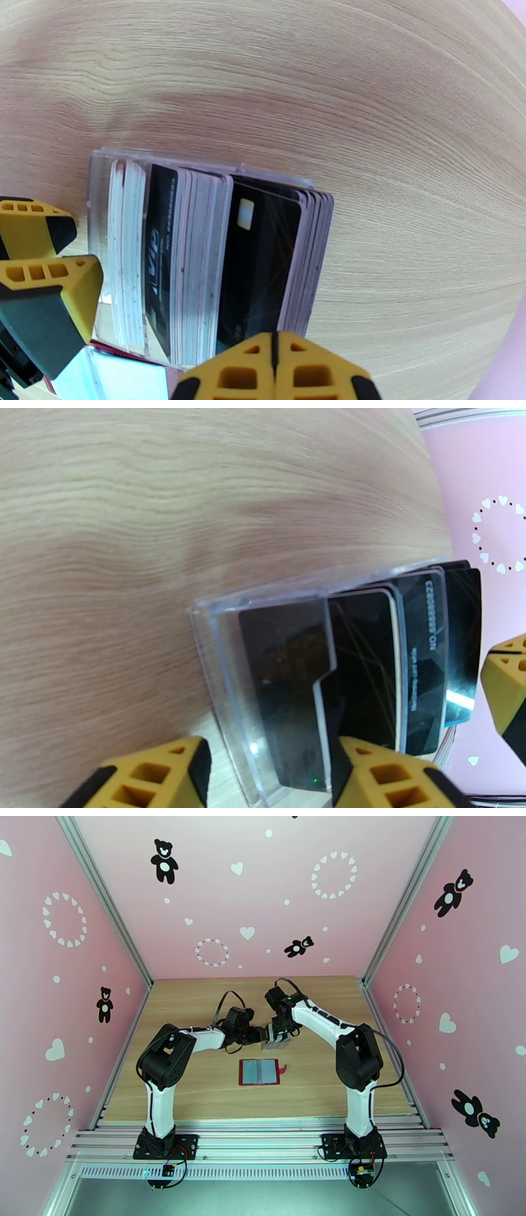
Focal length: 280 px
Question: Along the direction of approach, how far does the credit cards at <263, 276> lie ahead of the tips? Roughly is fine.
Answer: around 2 cm

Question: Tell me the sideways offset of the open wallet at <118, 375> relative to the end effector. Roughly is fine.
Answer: left: 13 cm

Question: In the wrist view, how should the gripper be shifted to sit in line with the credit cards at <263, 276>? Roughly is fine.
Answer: left: 1 cm, then up: 2 cm

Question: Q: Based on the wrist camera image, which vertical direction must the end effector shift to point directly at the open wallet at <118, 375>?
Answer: down

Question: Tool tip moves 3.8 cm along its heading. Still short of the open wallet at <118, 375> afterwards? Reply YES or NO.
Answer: NO

